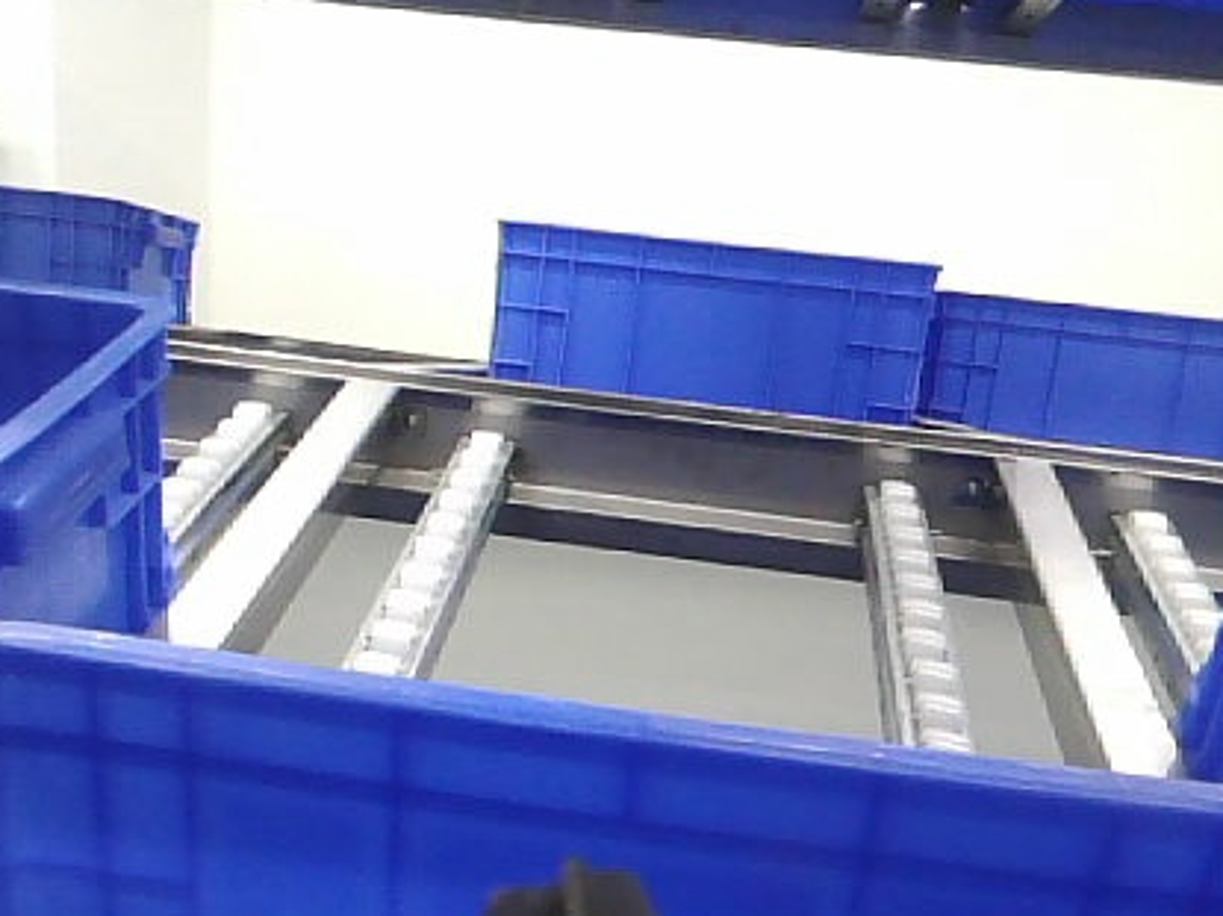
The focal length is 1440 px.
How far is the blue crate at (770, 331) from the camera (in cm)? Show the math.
Real size: about 37.7 cm
Opposite edges: (500, 302), (922, 345)
Apparent size = sqrt((922 - 500)^2 + (345 - 302)^2) = 424 px
Distance from the camera = focal length * real size / apparent size = 1440 * 37.7 / 424 = 128.0 cm
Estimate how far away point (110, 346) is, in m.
0.634
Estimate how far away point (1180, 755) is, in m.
0.688
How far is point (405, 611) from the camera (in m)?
0.770
